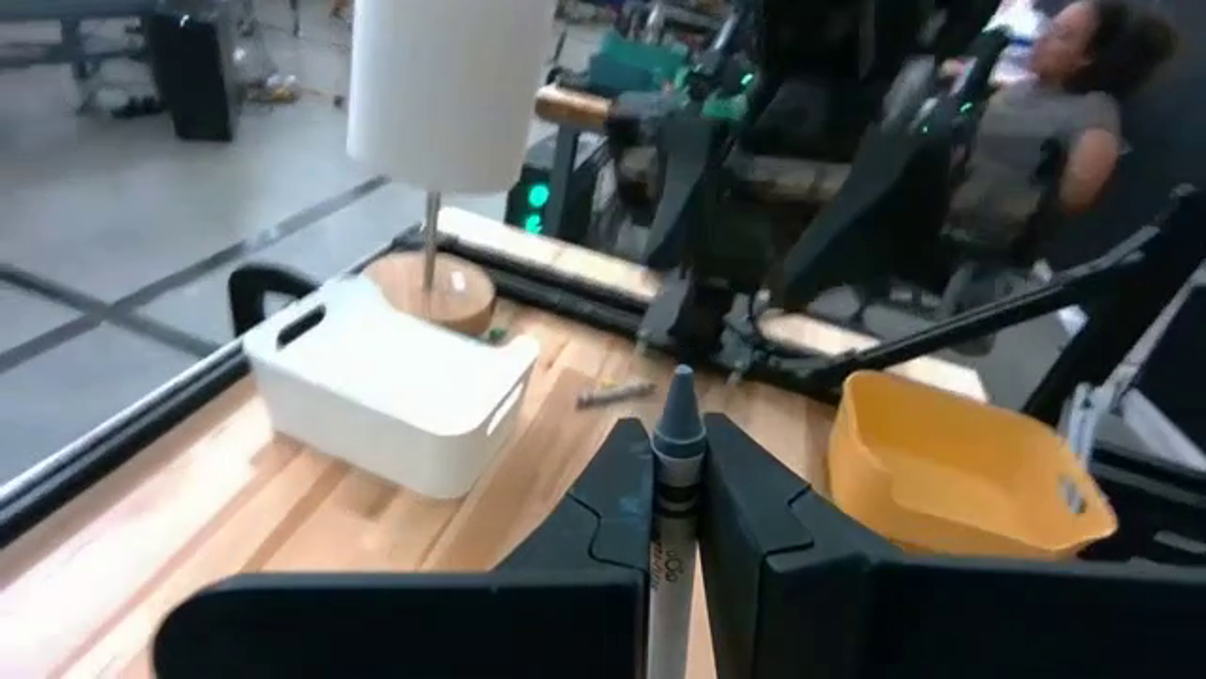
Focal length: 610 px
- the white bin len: 0.210 metres.
